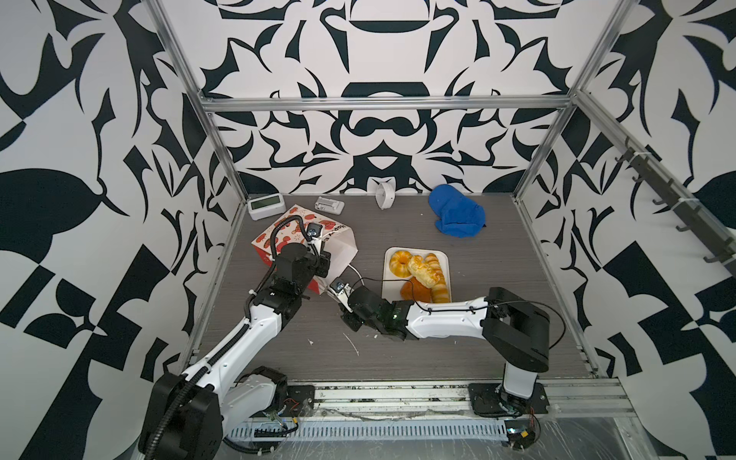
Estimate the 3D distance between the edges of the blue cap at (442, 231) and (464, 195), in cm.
19.2
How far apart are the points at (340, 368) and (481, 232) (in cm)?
69.6
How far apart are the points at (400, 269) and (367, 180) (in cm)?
43.7
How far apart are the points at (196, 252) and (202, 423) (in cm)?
68.6
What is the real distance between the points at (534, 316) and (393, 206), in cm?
71.9
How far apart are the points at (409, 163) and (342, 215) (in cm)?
33.8
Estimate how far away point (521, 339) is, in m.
0.465
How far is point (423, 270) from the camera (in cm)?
90.7
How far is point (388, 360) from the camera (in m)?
0.816
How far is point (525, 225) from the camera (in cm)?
117.6
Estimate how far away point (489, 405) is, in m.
0.737
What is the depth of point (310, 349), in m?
0.846
